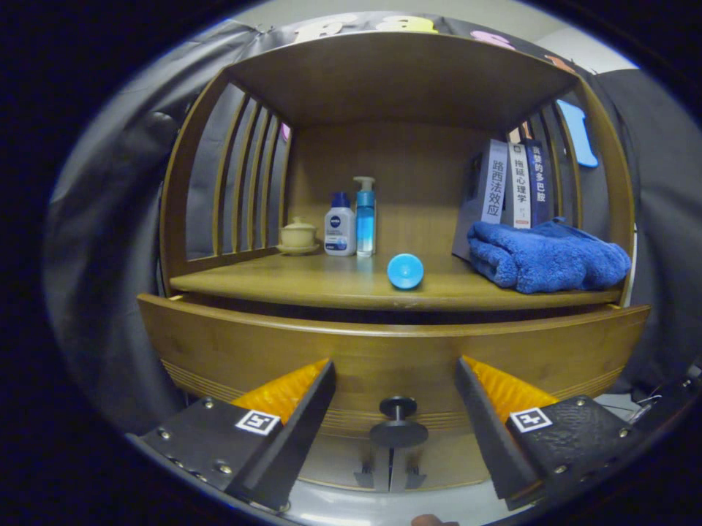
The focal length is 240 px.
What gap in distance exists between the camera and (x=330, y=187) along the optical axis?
0.541 m

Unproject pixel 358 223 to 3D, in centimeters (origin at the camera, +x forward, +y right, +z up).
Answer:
(46.5, 1.3, 9.0)

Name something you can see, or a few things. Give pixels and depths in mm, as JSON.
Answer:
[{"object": "drawer", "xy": [393, 351], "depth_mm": 136}, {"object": "cabinet", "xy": [393, 220], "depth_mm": 525}, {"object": "blue ball", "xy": [406, 271], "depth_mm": 200}]

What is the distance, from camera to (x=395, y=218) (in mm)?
523

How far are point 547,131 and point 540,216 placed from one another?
197 mm

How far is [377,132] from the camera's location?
1.637 feet

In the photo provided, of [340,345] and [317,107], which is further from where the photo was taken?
[317,107]

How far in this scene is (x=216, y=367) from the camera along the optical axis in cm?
16.0

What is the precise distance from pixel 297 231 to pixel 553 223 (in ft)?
1.485

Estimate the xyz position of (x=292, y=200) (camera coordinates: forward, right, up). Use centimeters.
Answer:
(56.2, -14.8, 17.4)

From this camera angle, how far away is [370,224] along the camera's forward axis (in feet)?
1.537

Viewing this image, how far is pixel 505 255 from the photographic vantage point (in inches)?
7.39

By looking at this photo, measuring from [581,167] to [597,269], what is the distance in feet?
2.067

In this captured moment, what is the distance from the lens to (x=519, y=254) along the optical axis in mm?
172

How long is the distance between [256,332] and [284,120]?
0.549 m

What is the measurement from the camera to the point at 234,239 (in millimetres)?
374

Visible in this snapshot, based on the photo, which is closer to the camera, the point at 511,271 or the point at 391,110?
the point at 511,271

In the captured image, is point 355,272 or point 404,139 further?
point 404,139
